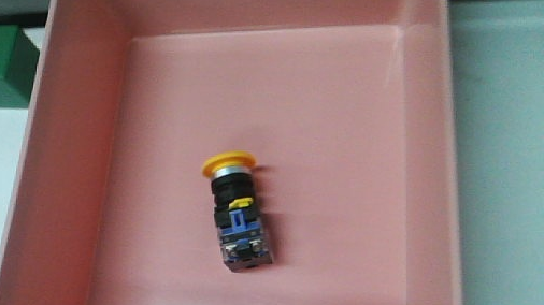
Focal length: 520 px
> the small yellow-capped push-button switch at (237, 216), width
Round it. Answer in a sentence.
That'd be about 3 cm.
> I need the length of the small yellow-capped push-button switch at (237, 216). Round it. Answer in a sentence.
It measures roughly 7 cm.
